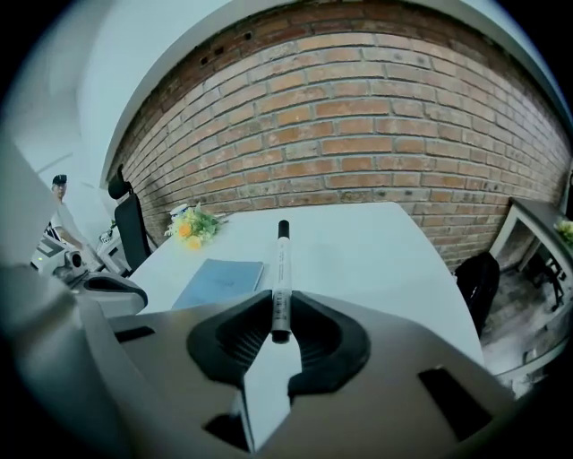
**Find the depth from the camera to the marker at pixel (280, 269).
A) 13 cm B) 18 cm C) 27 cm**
A)

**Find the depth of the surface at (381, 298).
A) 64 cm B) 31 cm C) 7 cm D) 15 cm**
D)

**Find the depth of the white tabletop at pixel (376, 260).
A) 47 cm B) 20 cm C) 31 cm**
B)

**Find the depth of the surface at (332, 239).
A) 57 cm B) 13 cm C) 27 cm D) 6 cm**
C)

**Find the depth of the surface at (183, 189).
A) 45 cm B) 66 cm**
B)

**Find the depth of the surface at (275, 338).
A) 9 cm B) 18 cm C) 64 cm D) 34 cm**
A)

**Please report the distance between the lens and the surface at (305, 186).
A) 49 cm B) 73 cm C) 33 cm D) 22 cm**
A)

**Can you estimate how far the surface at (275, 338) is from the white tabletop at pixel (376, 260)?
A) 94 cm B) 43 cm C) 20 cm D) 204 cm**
C)

